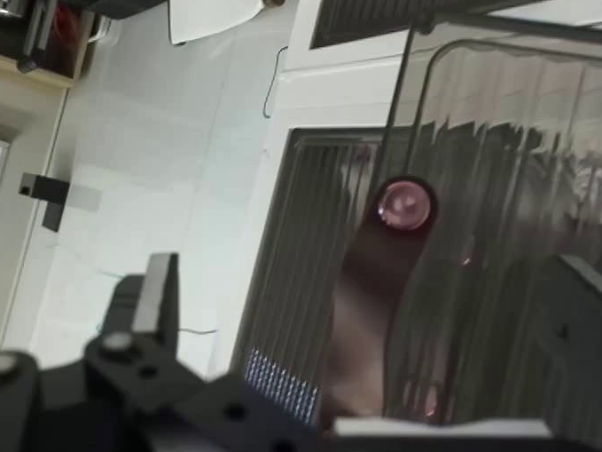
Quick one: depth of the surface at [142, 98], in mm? I'd say 1731 mm.
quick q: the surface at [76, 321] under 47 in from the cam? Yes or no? no
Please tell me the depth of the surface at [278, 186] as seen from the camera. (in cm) Close to 48.4 cm.
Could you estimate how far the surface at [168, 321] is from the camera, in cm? The camera is 12.6 cm from the surface at [168, 321].
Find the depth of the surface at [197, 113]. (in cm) The depth is 140.5 cm.
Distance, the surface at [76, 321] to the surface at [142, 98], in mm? Roughly 661 mm in a straight line.
